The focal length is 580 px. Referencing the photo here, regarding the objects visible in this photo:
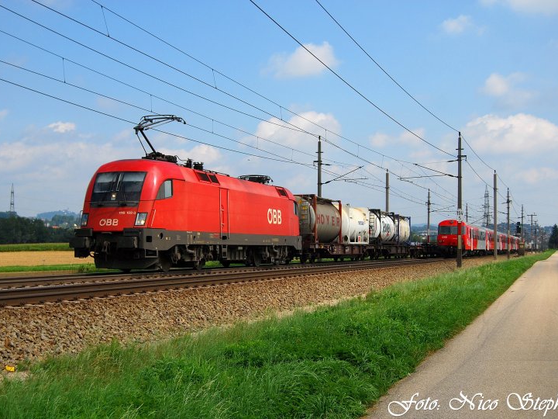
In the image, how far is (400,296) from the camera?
645 inches

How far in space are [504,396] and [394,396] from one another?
3.97 feet

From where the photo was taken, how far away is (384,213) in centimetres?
4674

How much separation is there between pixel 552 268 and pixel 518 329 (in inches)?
1370

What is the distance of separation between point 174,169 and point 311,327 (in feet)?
38.2

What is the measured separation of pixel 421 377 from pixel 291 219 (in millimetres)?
22658

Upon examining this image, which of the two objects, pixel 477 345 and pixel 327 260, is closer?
pixel 477 345

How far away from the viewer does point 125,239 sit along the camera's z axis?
18.6 meters

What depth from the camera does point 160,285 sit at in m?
15.6

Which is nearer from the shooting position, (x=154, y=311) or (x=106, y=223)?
(x=154, y=311)

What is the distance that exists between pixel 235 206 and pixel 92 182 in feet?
20.8

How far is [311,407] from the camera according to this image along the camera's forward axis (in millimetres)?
6007

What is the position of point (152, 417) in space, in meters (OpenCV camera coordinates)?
(-1.11, 1.82, 5.08)

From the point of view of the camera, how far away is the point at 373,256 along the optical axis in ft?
150

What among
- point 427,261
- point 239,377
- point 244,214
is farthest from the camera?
point 427,261

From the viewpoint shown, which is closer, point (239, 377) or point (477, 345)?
point (239, 377)

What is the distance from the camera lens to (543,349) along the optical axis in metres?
9.19

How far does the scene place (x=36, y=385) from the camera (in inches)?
244

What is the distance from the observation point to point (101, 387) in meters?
6.21

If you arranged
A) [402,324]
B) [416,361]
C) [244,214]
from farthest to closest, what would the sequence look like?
[244,214], [402,324], [416,361]

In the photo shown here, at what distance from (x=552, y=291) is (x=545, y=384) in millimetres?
15068

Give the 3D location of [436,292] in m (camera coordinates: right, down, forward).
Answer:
(4.54, 2.38, 16.67)

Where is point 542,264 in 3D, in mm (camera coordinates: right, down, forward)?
(22922, 4816, 50313)
